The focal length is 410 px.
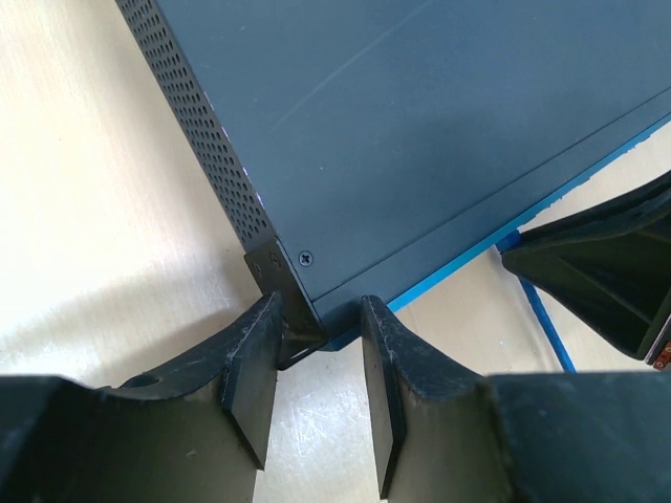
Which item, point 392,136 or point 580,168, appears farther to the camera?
point 580,168

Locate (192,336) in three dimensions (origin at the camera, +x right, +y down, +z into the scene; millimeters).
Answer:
(-56, 30, 156)

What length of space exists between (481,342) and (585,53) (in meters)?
0.177

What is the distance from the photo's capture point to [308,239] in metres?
0.148

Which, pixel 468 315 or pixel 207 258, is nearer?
pixel 207 258

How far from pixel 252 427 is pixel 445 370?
49 mm

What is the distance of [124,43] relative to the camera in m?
0.162

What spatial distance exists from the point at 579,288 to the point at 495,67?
0.114m

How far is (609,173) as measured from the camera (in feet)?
1.006

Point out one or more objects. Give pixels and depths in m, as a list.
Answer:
- switch (419, 137): 0.173 m

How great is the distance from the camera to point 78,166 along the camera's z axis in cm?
14.8

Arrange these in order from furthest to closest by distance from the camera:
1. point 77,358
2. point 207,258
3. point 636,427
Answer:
point 207,258 > point 77,358 > point 636,427

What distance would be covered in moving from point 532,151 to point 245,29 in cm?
14.5

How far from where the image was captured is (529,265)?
211 millimetres

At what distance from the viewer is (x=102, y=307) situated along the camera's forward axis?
14.4 centimetres

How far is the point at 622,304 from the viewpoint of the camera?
177mm

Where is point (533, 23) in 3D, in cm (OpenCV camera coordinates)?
(10.4, -12.5, 21.7)

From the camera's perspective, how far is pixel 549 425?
0.031m
